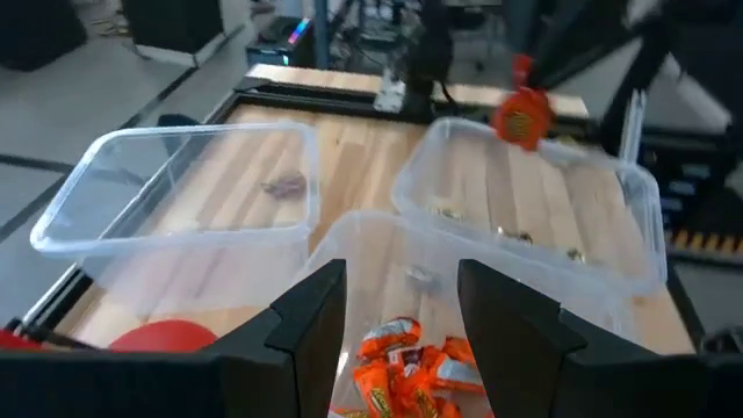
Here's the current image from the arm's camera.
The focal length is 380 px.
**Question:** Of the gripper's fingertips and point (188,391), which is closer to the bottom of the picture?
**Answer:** point (188,391)

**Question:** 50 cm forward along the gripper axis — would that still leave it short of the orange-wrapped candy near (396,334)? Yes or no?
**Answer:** no

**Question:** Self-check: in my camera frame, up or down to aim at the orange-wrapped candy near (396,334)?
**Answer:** down

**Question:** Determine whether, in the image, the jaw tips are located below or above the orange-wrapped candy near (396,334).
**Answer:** above

